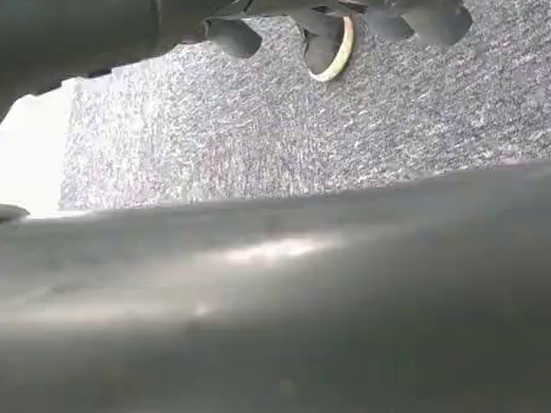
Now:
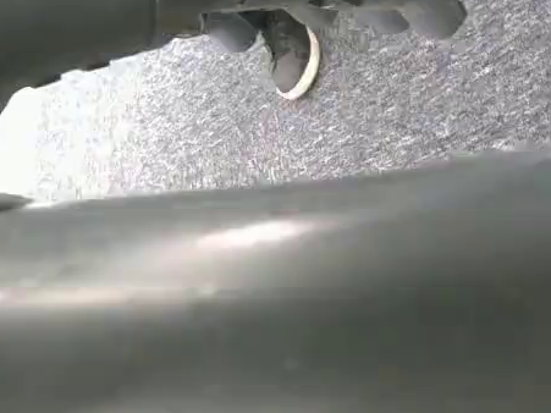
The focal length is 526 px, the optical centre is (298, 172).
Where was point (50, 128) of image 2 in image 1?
[83, 102]
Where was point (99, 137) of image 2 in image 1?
[130, 113]
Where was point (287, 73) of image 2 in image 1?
[319, 56]
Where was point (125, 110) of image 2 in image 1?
[156, 87]
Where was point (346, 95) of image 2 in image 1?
[379, 79]
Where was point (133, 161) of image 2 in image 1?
[163, 138]
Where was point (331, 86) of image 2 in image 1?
[364, 69]
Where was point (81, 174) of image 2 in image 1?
[112, 149]
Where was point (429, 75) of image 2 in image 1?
[466, 61]
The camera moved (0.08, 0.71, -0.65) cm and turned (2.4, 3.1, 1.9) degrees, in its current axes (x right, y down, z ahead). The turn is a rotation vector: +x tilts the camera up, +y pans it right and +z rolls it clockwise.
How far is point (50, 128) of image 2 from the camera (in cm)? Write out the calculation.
Same point in image 1: (83, 102)
Lens distortion: small
Corrected for the turn = (83, 102) rotated by (-2.4, -3.1, -1.9) degrees = (48, 131)
Shift in y = 131 − 128 = 3 px, too small to triangulate
Depth by eye ≈ 110.1 cm
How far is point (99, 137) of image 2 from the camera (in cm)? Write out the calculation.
Same point in image 1: (130, 113)
Lens distortion: small
Corrected for the turn = (130, 113) rotated by (-2.4, -3.1, -1.9) degrees = (97, 140)
Shift in y = 140 − 137 = 3 px, too small to triangulate
Depth by eye ≈ 95.9 cm
